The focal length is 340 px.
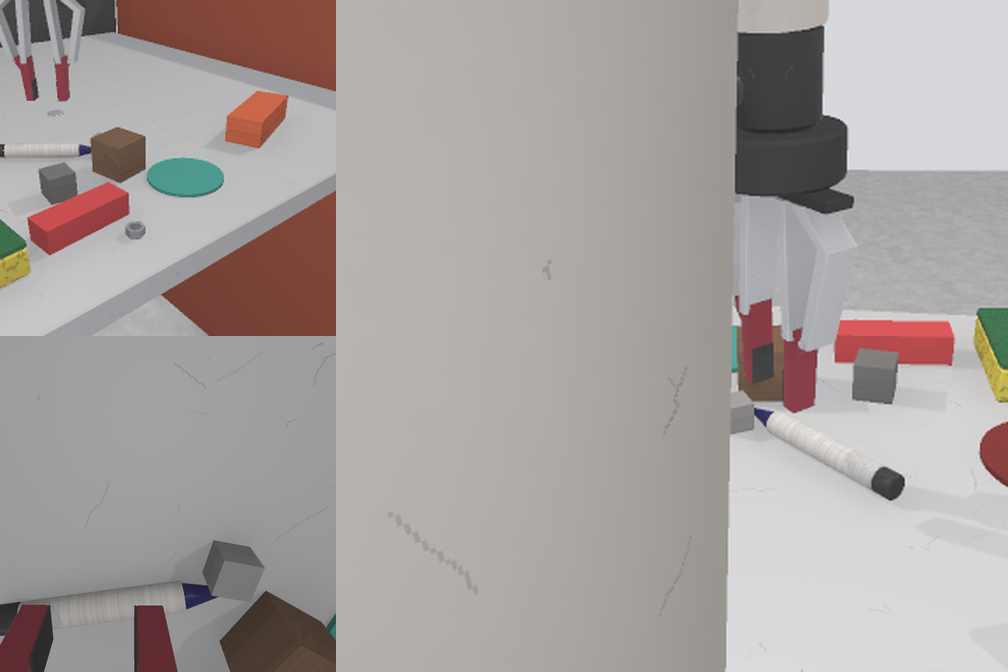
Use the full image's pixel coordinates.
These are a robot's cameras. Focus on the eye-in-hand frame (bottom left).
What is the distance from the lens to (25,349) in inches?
5.56

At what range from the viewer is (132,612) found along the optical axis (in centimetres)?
17.9

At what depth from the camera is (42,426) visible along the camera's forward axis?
15.4cm

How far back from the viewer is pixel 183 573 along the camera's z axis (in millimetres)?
194

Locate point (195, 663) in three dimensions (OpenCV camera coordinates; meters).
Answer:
(0.017, 0.102, 0.221)

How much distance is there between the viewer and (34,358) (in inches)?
5.62

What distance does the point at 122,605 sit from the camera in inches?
7.02

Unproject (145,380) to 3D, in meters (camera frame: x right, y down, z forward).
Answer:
(-0.011, -0.055, 0.153)

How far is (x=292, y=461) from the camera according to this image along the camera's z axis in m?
0.18

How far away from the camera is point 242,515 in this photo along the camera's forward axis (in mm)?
185

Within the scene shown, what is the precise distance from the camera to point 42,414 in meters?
0.15

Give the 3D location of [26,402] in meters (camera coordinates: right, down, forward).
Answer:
(-0.065, -0.046, 0.149)

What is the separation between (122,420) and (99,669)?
0.16 meters
